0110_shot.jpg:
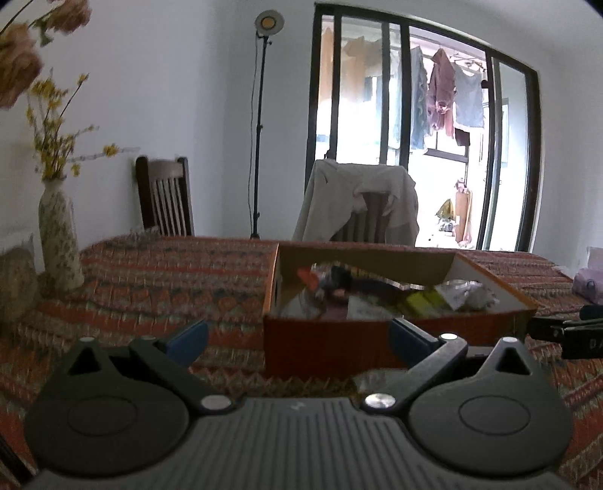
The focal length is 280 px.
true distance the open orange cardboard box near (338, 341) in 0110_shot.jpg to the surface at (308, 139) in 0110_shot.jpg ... 188.7cm.
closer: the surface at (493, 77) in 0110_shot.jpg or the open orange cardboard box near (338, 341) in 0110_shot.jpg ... The open orange cardboard box near (338, 341) in 0110_shot.jpg.
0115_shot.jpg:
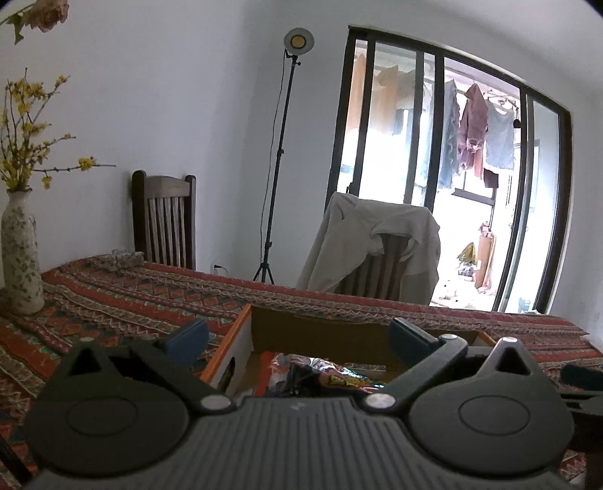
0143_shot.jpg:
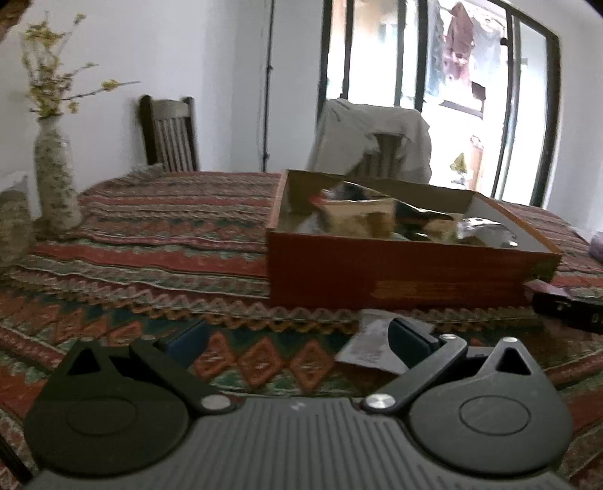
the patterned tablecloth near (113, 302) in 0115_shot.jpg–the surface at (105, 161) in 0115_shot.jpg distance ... 40.4cm.
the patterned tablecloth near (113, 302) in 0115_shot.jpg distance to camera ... 40.3cm.
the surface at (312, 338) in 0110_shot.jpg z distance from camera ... 23.8cm.
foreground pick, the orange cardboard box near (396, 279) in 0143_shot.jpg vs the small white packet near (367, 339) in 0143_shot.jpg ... The small white packet.
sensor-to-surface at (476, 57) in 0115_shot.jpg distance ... 152.6cm.
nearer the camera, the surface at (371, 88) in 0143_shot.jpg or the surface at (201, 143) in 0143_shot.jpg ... The surface at (201, 143) in 0143_shot.jpg.
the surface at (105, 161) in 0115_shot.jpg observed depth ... 57.5cm.
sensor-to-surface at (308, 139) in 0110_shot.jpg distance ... 190.7cm.
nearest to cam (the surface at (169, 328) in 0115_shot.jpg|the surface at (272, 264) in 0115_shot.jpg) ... The surface at (169, 328) in 0115_shot.jpg.
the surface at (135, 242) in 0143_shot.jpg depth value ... 32.3cm.
